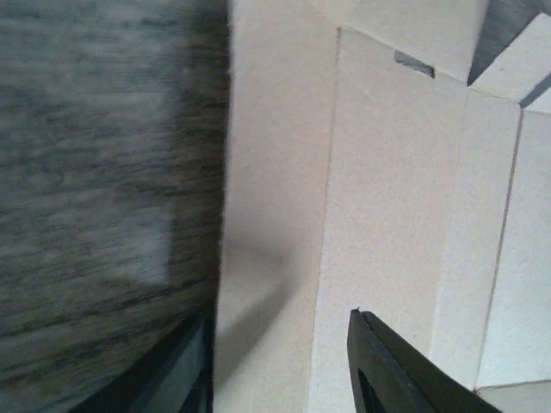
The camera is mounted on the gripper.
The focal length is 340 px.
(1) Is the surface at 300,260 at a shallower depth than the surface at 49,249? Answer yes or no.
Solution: No
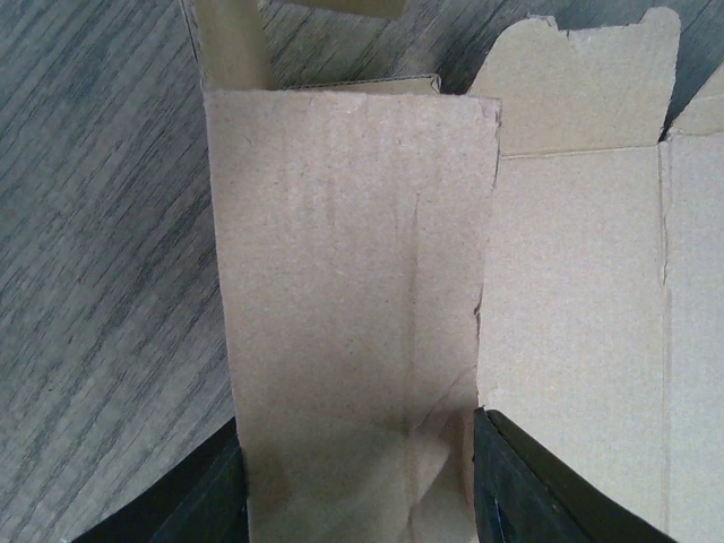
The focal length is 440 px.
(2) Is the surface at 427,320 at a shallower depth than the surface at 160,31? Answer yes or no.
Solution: Yes
